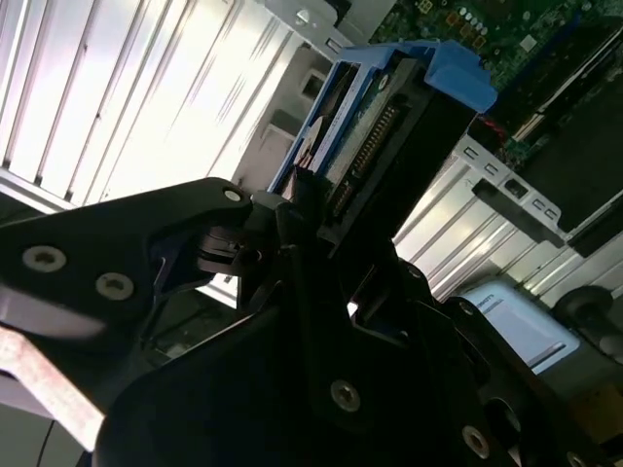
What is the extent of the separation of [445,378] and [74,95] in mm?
509

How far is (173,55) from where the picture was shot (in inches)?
16.49

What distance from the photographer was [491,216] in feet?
1.676

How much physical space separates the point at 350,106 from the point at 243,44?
1.035 feet

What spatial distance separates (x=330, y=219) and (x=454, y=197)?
1.363 feet

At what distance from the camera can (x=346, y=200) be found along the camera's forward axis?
0.121 m

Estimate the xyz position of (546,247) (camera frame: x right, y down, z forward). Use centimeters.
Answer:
(33.0, 2.2, 53.3)

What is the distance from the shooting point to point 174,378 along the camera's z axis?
0.201 feet

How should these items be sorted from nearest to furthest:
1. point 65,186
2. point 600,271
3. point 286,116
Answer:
point 286,116 → point 65,186 → point 600,271

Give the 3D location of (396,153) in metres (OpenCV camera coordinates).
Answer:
(0.025, -0.023, 0.112)

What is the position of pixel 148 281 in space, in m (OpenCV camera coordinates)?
(-0.030, 0.009, 0.073)

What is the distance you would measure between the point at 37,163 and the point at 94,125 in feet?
0.337

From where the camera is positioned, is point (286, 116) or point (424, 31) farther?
point (286, 116)

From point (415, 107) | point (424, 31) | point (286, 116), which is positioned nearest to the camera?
point (415, 107)

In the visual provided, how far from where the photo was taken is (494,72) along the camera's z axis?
0.402 m

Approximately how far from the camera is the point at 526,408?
0.303 feet

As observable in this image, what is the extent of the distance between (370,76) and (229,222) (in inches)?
3.07

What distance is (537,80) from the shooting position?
1.209 ft

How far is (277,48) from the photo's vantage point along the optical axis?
0.412 m

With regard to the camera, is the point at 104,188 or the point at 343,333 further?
the point at 104,188

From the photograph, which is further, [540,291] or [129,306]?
[540,291]

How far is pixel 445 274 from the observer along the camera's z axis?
0.562 meters
